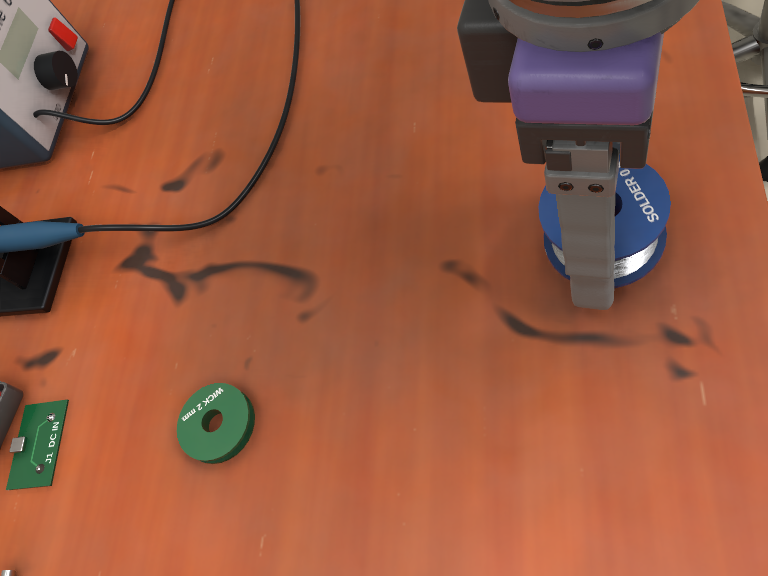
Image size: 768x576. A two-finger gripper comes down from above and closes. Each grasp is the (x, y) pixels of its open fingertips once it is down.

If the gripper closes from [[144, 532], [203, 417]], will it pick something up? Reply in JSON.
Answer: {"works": false, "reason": "finger_hits_object"}

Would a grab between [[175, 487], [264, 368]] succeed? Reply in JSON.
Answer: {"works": true}

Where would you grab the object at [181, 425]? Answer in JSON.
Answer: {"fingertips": [[184, 478], [249, 372]]}

